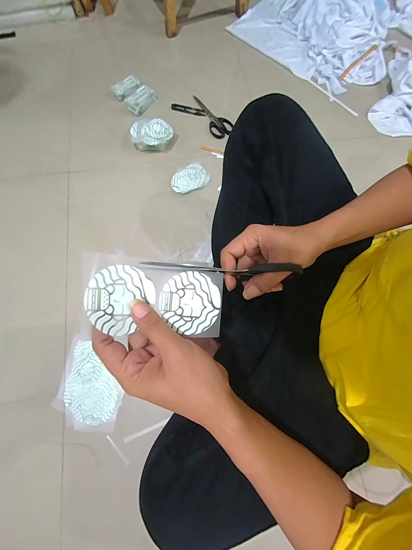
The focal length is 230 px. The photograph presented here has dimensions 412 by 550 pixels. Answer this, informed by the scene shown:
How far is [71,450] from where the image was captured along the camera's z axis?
0.472m

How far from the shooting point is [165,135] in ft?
2.143

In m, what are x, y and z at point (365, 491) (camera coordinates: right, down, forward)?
(0.314, 0.426, 0.446)

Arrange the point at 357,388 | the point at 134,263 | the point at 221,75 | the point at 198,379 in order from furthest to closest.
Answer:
the point at 221,75 → the point at 357,388 → the point at 134,263 → the point at 198,379

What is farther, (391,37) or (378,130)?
(391,37)

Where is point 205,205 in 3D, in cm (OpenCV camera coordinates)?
(0.0, -19.8, 64.3)

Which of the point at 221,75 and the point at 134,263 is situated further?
the point at 221,75

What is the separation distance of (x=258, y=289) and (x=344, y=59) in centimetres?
101.0

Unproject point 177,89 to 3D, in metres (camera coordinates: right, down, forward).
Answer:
(-0.109, -0.716, 0.877)

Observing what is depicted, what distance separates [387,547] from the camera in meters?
0.202

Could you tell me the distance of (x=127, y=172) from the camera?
667 mm

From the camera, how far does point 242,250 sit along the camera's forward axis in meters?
0.298

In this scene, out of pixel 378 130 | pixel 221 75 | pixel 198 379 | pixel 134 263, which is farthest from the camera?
pixel 221 75

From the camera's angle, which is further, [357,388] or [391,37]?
[391,37]

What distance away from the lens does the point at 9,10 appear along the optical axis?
2.596ft

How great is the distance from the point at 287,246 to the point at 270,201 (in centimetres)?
16.6

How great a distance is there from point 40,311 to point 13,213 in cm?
30.0

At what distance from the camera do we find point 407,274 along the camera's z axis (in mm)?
278

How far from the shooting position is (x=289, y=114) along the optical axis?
0.376 m

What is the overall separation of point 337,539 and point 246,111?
57.7cm

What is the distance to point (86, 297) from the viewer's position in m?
0.202

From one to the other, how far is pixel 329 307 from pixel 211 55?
973mm

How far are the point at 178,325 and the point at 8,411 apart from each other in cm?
53.3
